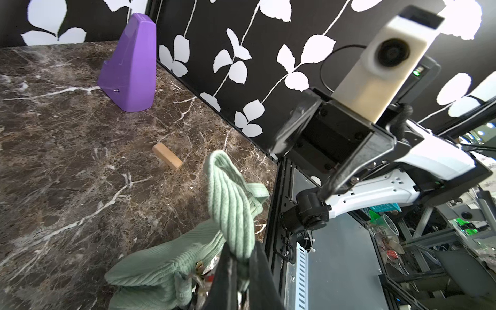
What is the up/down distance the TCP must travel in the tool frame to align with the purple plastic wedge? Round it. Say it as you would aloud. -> up: five centimetres
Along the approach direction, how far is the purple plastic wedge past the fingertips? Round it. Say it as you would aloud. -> thirty-six centimetres
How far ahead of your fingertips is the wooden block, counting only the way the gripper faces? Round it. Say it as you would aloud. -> thirty-one centimetres
